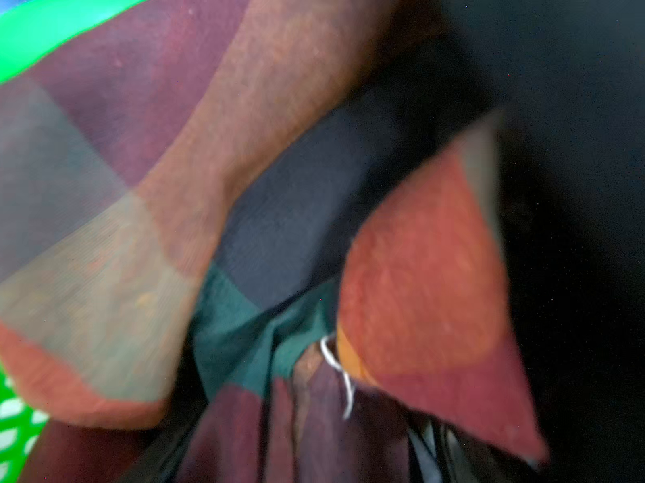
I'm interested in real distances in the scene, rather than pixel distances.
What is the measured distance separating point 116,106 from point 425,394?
0.357ft

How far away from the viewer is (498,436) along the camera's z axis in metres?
0.062

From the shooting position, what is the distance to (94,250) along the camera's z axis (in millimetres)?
71

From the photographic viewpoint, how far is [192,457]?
7.1 centimetres

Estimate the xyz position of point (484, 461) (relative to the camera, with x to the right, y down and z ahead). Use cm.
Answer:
(3.9, 5.0, 6.6)

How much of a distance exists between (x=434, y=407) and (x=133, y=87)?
112 millimetres

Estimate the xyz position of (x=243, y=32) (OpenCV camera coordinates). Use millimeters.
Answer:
(-22, -54, 74)

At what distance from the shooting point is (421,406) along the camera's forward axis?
70 mm

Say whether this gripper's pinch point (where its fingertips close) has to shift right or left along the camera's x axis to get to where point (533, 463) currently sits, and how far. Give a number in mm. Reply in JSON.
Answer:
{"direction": "right", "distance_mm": 44}

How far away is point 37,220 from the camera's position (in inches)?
2.72

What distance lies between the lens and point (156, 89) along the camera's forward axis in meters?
0.074

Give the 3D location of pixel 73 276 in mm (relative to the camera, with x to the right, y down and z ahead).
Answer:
(-64, 8, 70)

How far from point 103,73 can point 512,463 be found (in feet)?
0.448

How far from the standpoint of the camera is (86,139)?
7.2cm

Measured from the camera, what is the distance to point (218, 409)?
0.077 m

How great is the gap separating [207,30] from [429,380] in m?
0.107

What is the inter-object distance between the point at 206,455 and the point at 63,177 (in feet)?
0.250

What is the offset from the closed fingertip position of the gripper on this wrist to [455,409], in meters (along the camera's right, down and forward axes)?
(0.032, -0.011, -0.030)

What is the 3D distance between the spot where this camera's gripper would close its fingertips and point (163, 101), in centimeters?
9.8

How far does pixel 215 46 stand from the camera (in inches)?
2.94
